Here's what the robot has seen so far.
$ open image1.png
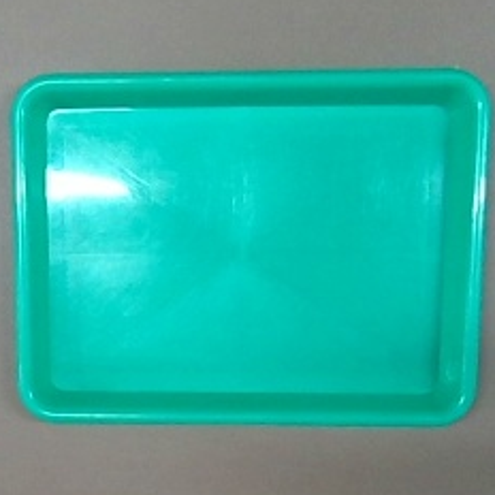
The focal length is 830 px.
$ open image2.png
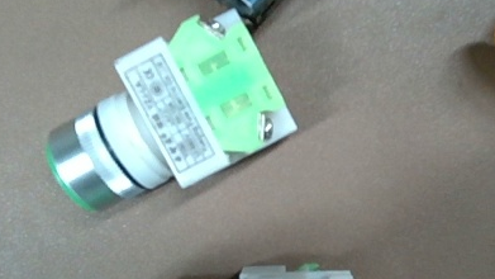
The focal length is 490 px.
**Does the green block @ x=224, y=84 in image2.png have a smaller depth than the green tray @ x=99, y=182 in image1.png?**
yep

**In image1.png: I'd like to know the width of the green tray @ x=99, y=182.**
approximately 33.7 centimetres

